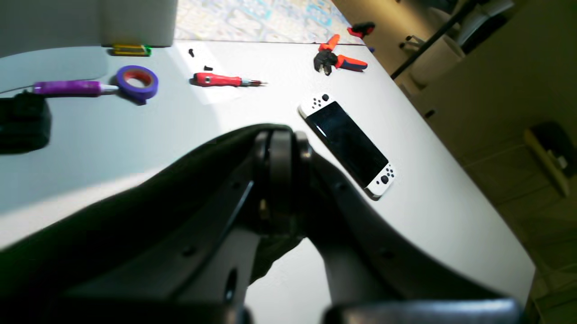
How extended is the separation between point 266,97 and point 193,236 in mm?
429

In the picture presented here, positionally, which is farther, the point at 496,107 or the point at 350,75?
the point at 496,107

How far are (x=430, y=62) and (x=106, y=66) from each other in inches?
105.03

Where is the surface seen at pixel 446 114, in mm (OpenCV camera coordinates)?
(1140, -345, 1790)

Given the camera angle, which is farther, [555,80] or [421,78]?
[421,78]

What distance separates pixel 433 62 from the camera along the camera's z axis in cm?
230.1

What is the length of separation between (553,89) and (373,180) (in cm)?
158.8

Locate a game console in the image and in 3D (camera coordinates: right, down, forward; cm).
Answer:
(347,143), at (11.5, -3.7, 49.3)

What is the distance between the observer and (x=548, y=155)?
136.5cm

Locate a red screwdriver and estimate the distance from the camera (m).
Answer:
(221, 80), 0.417 m

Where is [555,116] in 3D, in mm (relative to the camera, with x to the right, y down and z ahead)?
(1452, -252, 1325)

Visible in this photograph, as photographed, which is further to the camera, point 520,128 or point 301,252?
point 520,128

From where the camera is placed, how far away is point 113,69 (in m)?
0.342

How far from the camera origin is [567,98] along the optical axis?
4.188ft

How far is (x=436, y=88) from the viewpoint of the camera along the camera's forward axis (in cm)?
184.0

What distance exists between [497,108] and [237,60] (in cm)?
176.7

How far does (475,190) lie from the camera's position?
0.707m

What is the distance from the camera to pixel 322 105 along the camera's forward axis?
0.514 meters

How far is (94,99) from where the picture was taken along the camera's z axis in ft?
1.016
